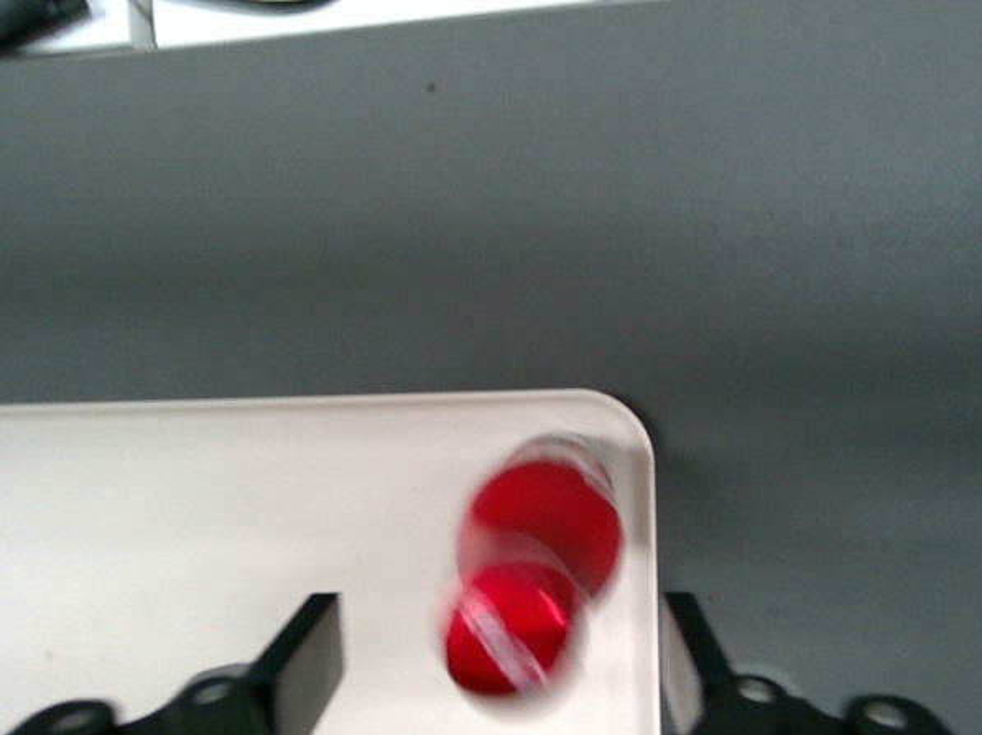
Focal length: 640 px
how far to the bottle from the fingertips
3.0 cm
